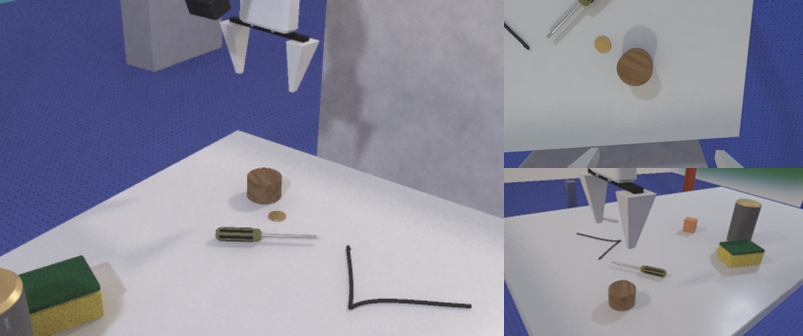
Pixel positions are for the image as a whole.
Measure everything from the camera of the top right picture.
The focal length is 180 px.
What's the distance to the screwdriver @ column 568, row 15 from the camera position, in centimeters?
Estimated at 22.9 centimeters.

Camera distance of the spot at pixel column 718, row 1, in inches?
9.1 inches.

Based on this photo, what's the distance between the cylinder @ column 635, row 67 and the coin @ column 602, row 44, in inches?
Straight line: 2.4 inches.

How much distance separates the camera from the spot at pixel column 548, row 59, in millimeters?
Its depth is about 260 millimeters.

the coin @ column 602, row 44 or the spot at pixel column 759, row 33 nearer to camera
The coin @ column 602, row 44 sits closer.

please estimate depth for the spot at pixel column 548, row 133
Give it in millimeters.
307 millimeters, roughly.

